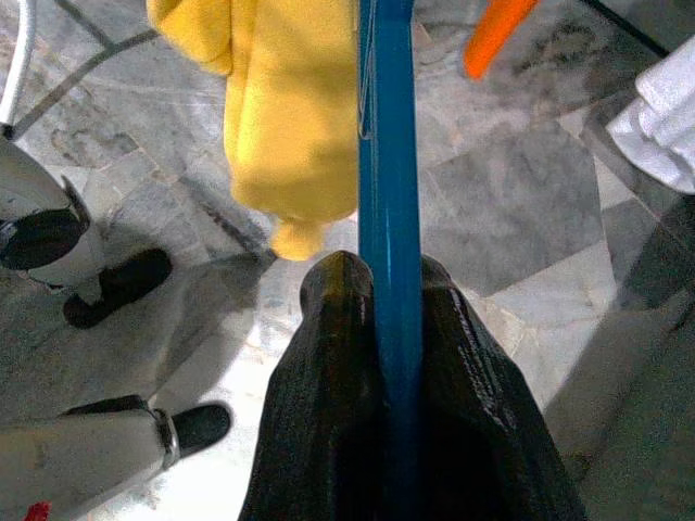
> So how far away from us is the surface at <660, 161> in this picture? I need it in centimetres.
80.0 cm
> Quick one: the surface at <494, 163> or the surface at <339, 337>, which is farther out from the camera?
The surface at <494, 163>
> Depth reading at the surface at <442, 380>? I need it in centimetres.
6.1 cm
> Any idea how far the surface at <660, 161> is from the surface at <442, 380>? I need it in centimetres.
94.8 cm
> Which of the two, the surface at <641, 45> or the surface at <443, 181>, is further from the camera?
The surface at <641, 45>
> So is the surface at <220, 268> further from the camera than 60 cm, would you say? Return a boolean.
True
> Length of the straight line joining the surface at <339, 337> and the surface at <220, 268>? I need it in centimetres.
72.2 cm
